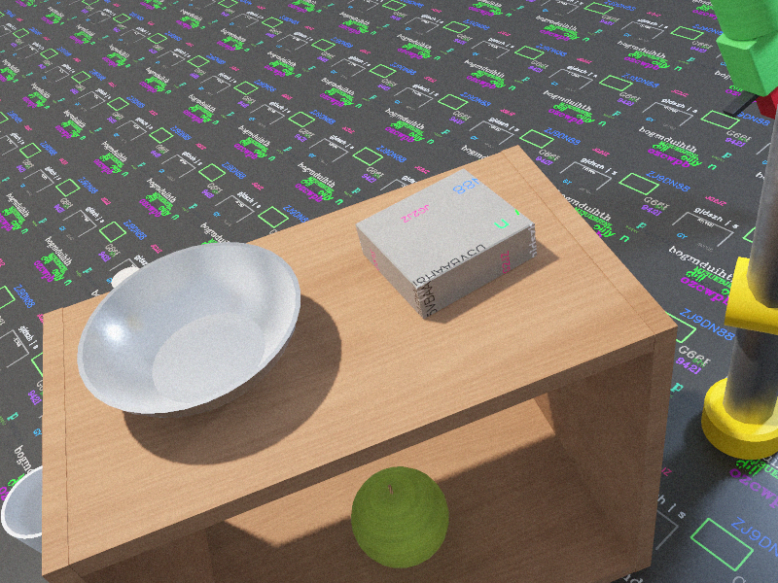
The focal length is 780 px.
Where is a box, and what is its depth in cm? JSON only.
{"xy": [446, 241], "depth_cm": 46.0}
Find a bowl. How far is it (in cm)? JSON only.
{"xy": [190, 330], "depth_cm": 48.0}
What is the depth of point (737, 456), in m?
0.659
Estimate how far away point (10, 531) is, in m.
0.649
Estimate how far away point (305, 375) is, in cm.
44.2
